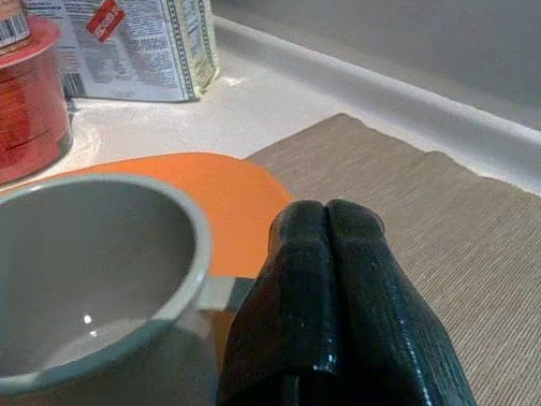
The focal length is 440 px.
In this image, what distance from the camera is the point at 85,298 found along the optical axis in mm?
163

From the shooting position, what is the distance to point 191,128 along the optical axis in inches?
14.11

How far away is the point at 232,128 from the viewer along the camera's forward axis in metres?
0.35

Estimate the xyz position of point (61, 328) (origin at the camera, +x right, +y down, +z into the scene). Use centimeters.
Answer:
(-7.5, 4.5, 16.0)

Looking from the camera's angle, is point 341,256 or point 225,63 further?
point 225,63

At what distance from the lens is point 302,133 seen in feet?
1.11

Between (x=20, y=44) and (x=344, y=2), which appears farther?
(x=344, y=2)

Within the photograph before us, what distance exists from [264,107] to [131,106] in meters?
0.12

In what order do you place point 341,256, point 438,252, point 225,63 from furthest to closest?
point 225,63 > point 438,252 > point 341,256

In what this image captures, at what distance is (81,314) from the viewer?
164 millimetres

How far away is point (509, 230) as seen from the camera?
0.814ft

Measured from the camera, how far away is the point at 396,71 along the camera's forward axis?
1.124 feet

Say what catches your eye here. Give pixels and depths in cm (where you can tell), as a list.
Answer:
- red tub (0,104): 27.0 cm
- grey mug (57,287)

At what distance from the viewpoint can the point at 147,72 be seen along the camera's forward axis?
37.0 centimetres

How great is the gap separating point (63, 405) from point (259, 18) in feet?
1.36

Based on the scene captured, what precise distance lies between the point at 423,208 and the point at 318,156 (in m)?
0.09

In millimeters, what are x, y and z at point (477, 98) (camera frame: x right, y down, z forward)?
(150, -76, 303)

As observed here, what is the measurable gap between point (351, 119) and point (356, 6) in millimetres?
92
